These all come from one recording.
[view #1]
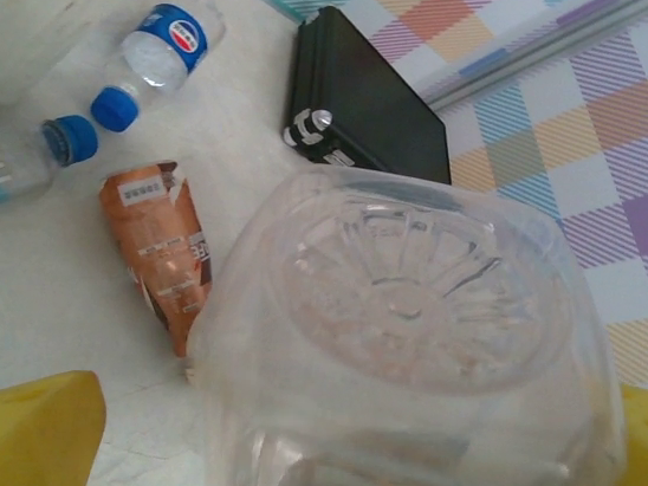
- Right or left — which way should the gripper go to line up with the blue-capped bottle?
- left
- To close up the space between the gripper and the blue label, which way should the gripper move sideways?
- left
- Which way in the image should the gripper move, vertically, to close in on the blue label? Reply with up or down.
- up
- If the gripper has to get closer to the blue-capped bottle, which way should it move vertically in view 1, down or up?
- up
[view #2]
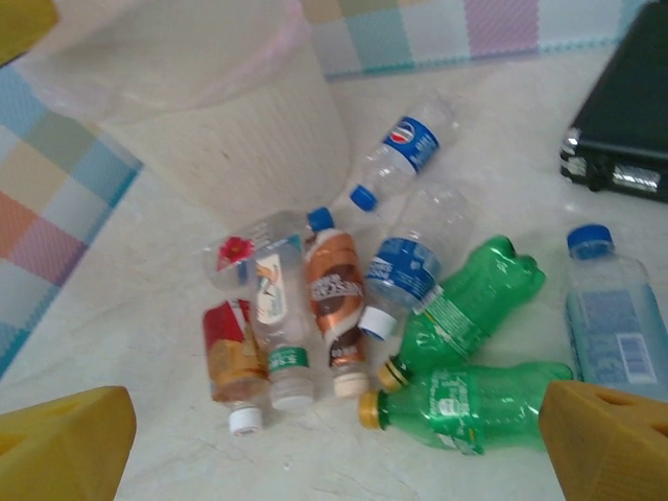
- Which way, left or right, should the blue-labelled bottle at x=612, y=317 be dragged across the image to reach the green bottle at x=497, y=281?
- left
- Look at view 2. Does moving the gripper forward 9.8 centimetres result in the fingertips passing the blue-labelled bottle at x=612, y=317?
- nope
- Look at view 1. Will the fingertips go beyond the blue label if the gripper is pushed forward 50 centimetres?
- yep
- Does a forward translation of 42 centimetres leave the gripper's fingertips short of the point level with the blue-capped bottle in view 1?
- nope
